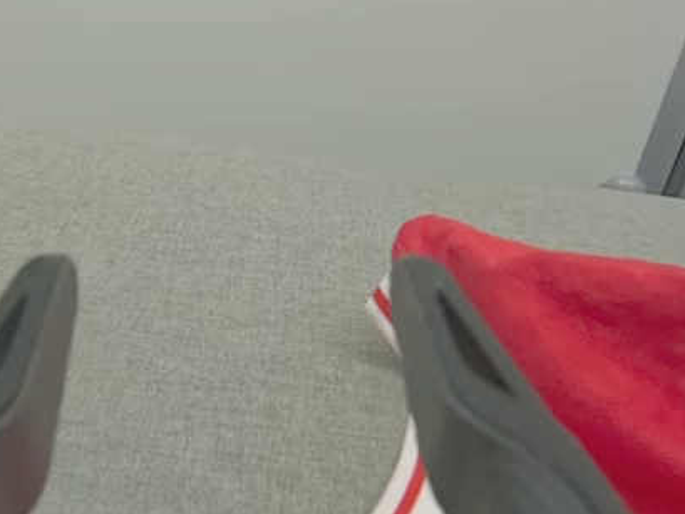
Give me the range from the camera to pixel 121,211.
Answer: ~334 millimetres
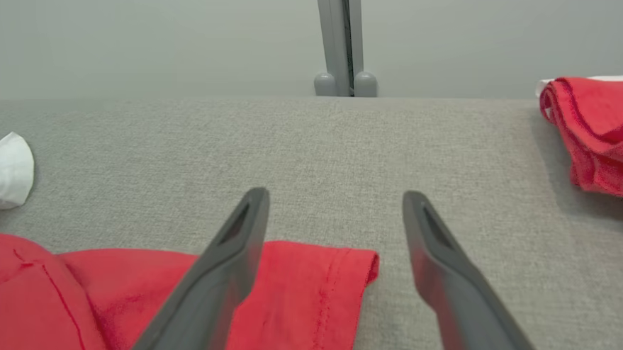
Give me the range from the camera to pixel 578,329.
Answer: ~137 millimetres
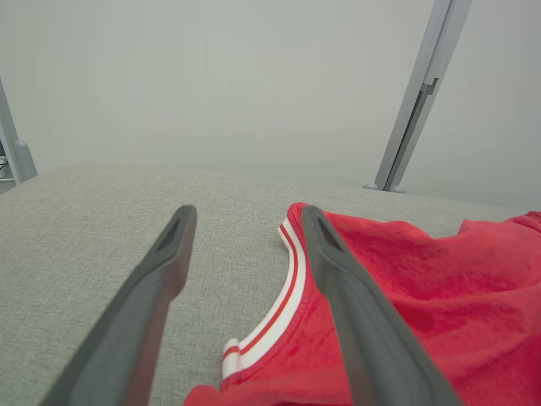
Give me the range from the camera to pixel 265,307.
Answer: ~210 millimetres
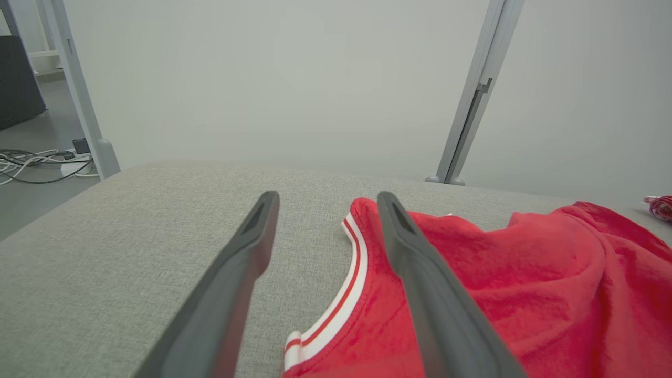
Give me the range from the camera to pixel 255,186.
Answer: ~362 millimetres
